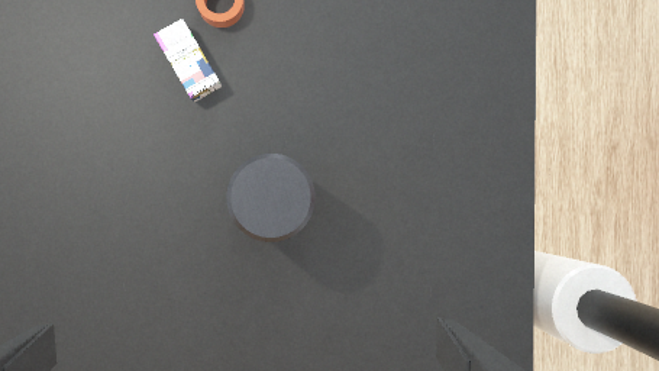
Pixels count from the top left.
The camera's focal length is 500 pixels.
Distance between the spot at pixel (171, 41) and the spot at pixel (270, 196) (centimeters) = 20.4
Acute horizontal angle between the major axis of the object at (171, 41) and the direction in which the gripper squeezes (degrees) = 60
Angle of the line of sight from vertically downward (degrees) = 6
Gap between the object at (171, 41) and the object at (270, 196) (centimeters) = 9.0
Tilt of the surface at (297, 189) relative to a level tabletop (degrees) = 0
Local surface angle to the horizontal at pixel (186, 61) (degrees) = 0
